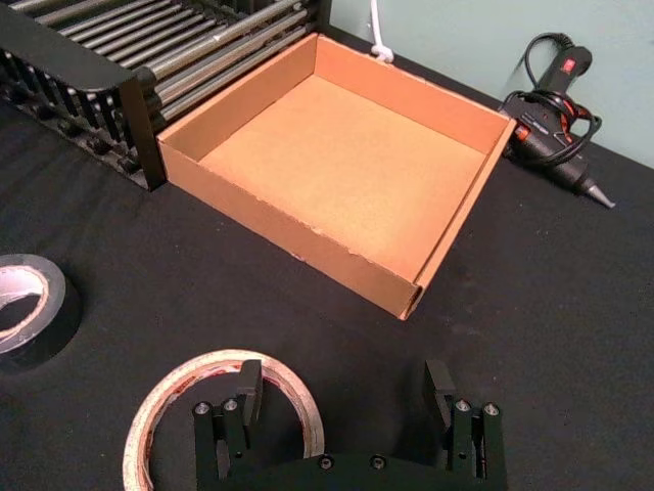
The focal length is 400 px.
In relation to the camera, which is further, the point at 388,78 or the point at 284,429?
the point at 388,78

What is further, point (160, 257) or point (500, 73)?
point (500, 73)

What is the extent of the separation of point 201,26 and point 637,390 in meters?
0.476

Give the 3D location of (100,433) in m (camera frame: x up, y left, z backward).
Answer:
(-0.089, 0.112, -0.195)

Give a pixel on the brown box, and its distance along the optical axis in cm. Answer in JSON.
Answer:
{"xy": [287, 230], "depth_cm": 25.4}

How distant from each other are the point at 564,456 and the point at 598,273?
0.142 m

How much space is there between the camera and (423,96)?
35.5 cm

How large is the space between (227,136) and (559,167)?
0.906 ft

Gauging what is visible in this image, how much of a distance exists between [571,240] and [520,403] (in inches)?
5.80

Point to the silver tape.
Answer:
(26, 312)

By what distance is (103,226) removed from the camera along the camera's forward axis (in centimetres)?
26.7

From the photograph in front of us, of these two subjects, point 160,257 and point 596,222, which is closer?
point 160,257

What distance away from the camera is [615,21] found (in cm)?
33.5

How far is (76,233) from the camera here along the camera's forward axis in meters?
0.262

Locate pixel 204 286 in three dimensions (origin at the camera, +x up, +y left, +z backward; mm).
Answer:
(-22, 77, -249)

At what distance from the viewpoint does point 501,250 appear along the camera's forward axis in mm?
295

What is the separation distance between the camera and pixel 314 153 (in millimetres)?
331

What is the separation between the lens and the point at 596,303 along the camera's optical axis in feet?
0.907

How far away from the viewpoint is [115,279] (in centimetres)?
24.5
